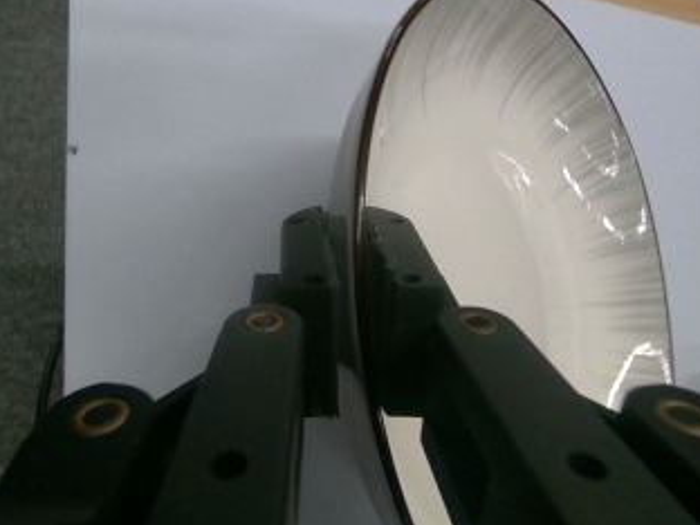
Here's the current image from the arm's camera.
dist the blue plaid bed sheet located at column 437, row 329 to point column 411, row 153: No blue plaid bed sheet in view
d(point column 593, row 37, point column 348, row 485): 27.5 centimeters
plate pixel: column 510, row 218
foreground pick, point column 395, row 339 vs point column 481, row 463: Point column 481, row 463
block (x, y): No block visible
